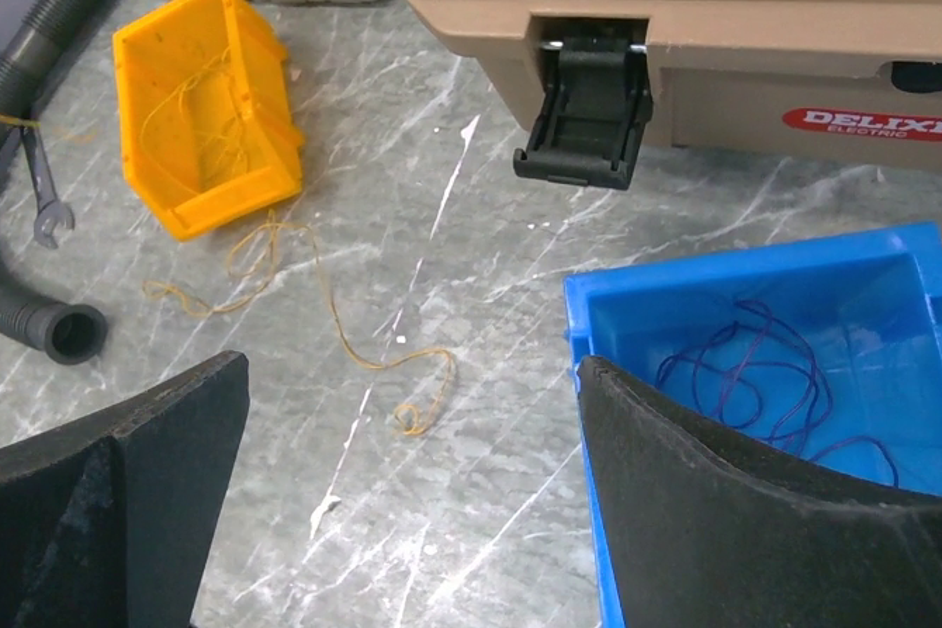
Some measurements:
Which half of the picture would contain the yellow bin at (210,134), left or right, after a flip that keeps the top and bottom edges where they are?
Right
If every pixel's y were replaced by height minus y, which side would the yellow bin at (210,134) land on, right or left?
Left
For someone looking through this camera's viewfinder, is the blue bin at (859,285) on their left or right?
Right
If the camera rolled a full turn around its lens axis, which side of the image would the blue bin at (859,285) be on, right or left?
Right
